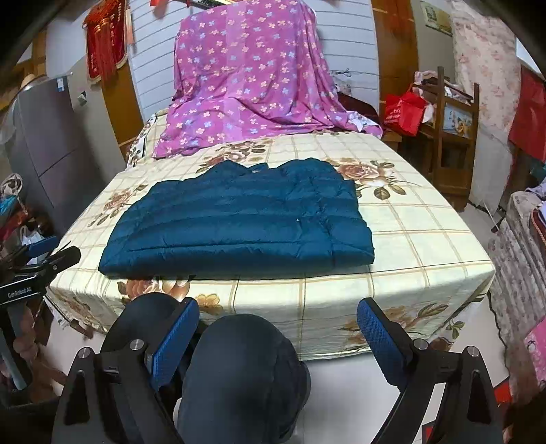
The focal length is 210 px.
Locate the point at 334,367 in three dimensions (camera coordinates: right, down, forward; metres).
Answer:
(0.185, 0.387, 0.551)

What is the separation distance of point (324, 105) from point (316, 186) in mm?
956

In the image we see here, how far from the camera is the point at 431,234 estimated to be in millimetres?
354

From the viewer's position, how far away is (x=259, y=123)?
3.679ft

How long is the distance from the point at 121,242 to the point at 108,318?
0.234 meters

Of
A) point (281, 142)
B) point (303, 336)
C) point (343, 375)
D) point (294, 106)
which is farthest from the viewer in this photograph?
point (294, 106)

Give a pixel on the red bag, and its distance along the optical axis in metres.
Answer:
(406, 113), 0.903 metres

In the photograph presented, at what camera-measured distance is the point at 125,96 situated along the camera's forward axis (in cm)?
101.3

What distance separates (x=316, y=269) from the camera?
313mm

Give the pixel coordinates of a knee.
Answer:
(239,376)

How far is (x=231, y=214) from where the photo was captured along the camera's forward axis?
35.3cm

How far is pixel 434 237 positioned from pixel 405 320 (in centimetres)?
18.2

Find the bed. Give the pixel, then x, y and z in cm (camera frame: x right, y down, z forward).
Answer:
(420, 246), at (27.9, 0.8, 33.6)

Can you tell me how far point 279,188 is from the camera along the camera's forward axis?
42.1 centimetres

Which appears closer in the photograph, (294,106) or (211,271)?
(211,271)

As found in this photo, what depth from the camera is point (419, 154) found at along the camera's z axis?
1.034m

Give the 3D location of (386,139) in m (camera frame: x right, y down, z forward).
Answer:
(0.672, -0.617, 1.027)

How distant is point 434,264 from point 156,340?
16.14 inches

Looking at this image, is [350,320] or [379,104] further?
[379,104]

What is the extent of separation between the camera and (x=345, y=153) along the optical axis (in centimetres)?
69.4
